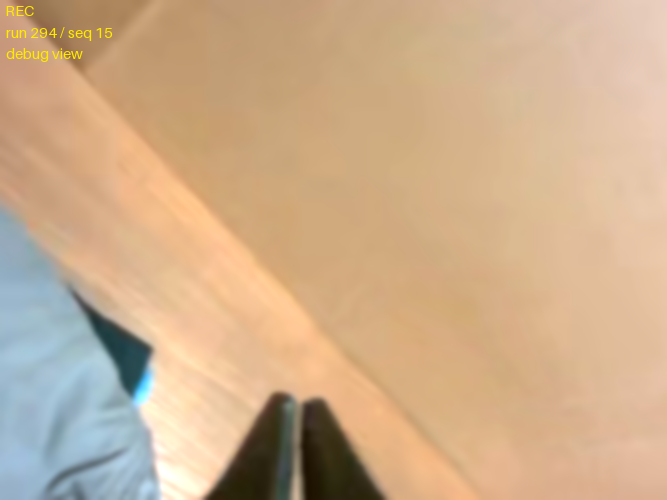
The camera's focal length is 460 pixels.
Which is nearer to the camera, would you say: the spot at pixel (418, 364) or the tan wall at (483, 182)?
tan wall at (483, 182)
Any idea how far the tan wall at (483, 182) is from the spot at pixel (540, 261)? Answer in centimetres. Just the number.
12.0
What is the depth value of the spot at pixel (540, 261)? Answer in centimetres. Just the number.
50.5
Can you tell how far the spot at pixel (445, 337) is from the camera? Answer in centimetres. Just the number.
60.5
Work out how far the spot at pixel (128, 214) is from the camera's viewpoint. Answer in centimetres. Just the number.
42.6
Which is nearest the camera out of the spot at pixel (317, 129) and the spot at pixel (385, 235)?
spot at pixel (317, 129)
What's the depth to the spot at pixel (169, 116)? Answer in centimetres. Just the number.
45.5
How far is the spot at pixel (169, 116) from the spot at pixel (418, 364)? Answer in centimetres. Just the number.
45.2
